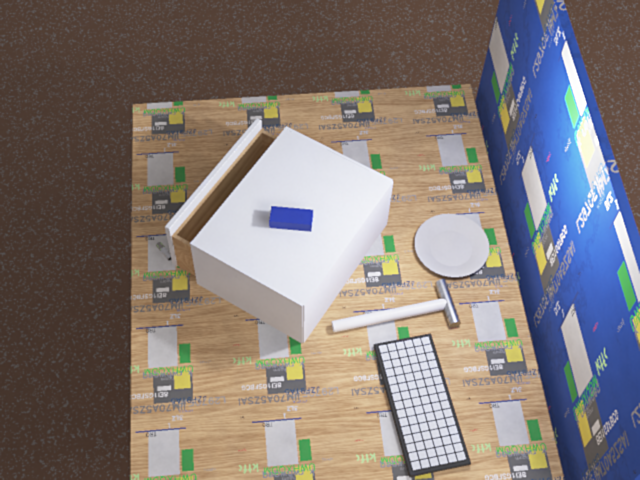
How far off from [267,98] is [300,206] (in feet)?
1.61

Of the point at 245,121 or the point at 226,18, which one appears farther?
the point at 226,18

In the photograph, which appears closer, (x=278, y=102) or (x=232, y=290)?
(x=232, y=290)

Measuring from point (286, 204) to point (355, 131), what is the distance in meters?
0.42

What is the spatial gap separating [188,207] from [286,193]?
0.707 feet

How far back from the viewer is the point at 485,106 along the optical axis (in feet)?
8.22

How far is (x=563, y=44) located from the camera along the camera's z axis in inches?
73.74

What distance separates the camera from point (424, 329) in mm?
2146

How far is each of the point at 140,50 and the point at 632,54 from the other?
1759mm

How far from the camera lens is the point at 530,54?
208.9 cm

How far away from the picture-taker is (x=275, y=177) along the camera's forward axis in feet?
7.04

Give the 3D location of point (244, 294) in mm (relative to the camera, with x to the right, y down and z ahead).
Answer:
(-163, 118, 2094)

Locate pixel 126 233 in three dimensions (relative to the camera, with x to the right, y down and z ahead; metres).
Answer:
(-0.604, -0.020, 3.031)

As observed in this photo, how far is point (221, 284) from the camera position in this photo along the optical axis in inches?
83.55

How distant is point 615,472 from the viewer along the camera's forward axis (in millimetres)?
1757

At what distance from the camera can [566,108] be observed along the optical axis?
1.88 meters
